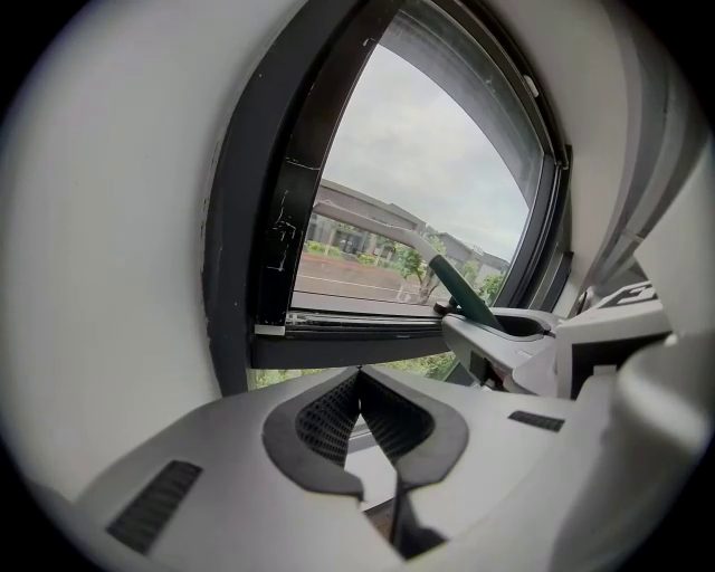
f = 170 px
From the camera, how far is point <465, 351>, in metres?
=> 0.112 metres
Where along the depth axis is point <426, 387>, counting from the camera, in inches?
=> 2.9 inches
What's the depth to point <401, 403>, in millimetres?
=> 67 millimetres
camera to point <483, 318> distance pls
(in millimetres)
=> 127 millimetres
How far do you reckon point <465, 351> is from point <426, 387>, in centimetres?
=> 6.3 centimetres
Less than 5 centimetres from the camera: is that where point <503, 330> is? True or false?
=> false
